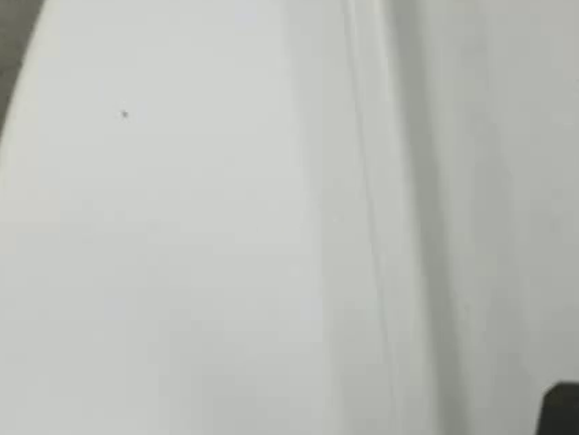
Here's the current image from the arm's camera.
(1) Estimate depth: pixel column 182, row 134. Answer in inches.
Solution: 12.2 in or so.
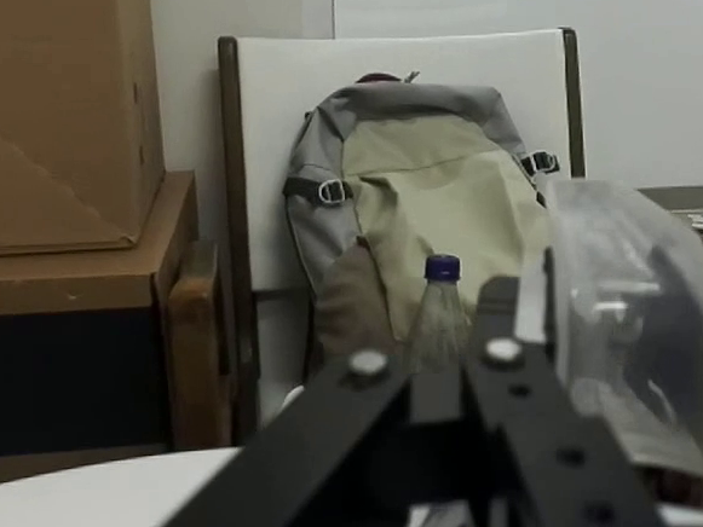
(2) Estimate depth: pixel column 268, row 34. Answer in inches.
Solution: 43.8 in or so.
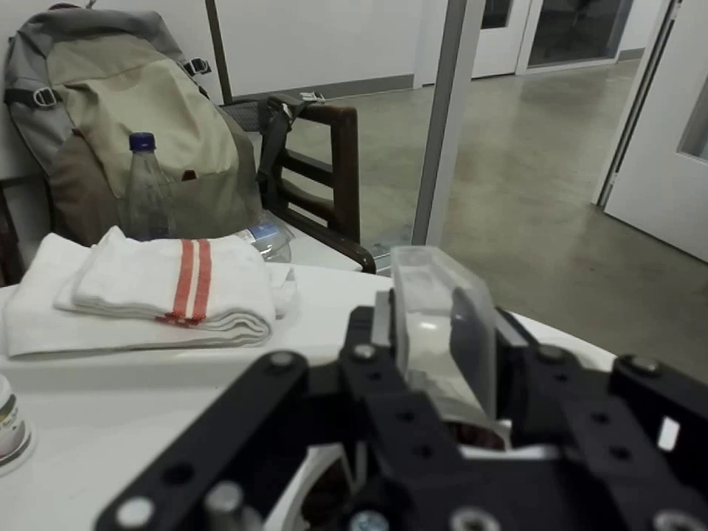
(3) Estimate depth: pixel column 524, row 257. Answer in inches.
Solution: 90.8 in or so.
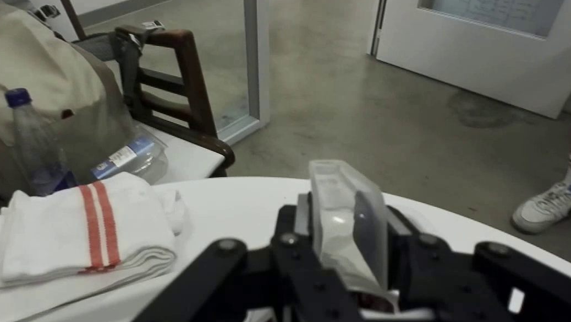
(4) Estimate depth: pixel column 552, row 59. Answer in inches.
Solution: 80.6 in or so.
